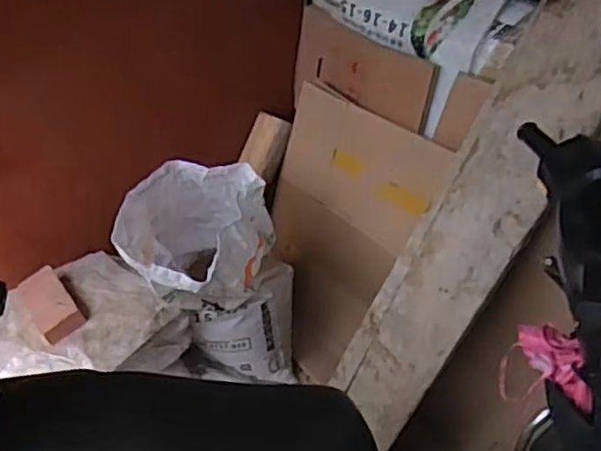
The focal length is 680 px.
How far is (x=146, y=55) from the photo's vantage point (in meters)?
2.512

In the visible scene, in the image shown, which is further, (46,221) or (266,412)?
(46,221)

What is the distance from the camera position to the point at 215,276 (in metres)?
1.576

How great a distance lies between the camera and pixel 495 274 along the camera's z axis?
5.126ft

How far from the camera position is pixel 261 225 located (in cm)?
174.5

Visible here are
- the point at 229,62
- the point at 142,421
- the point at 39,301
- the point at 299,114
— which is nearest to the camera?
the point at 142,421

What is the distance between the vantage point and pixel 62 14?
2198mm

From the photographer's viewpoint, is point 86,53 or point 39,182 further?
point 86,53

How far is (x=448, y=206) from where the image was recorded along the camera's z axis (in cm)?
162.5

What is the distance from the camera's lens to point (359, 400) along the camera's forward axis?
5.786 feet

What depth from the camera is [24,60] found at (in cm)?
205.2

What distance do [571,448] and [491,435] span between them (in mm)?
512

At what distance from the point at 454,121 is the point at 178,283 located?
75.6 cm

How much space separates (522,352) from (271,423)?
0.464 meters

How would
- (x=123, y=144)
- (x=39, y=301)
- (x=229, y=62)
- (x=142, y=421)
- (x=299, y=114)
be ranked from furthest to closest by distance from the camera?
(x=229, y=62), (x=123, y=144), (x=299, y=114), (x=39, y=301), (x=142, y=421)

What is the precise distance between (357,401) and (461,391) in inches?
10.03

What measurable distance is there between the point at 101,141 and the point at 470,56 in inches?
51.27

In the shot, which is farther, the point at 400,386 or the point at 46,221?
the point at 46,221

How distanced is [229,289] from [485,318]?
2.022 ft

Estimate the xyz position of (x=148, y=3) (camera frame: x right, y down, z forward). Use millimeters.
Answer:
(-555, -804, 2493)

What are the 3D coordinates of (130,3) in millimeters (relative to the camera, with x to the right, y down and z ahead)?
(-610, -791, 2442)

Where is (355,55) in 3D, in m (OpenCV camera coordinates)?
(0.135, -0.434, 1.822)

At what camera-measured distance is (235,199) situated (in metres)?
1.667
